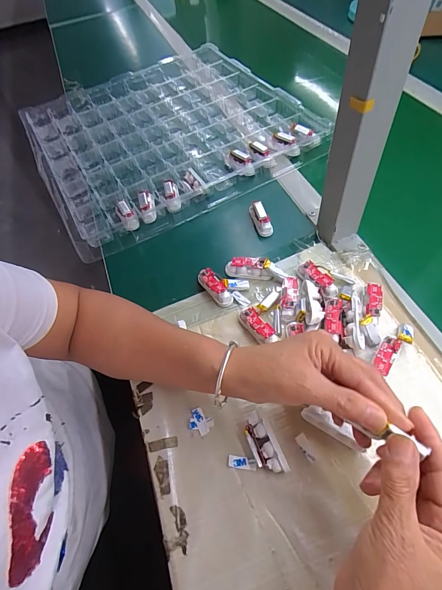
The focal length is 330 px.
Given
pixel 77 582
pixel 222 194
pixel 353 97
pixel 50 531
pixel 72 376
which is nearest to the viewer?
pixel 50 531

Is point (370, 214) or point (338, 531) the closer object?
point (338, 531)

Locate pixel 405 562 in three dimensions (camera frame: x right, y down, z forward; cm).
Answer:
(10.7, 15.5, 19.3)

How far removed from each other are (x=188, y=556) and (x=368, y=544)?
0.508 feet

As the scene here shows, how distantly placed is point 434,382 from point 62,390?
0.448m

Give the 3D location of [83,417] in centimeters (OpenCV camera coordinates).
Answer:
(-17.9, 15.9, 43.3)

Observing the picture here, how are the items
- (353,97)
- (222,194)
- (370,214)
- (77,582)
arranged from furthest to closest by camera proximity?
(370,214) → (222,194) → (77,582) → (353,97)

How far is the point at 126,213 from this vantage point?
0.503 meters

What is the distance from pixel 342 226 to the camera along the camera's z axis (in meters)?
0.432

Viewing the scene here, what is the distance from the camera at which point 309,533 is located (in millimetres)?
282

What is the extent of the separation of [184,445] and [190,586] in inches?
4.21

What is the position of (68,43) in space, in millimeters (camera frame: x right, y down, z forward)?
(-518, -856, 1134)

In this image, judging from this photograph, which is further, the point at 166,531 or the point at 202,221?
the point at 202,221

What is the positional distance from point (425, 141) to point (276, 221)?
39.4 cm

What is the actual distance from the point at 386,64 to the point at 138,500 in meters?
0.630

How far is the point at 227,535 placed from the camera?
0.288 meters

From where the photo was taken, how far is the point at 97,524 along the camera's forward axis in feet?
1.301

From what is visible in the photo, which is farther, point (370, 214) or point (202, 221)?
point (370, 214)

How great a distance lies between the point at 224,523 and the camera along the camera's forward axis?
293 millimetres

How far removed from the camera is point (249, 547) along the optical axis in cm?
28.2

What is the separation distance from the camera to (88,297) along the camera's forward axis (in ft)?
1.179

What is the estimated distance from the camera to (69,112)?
2.406ft

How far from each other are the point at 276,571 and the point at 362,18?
46.1 cm
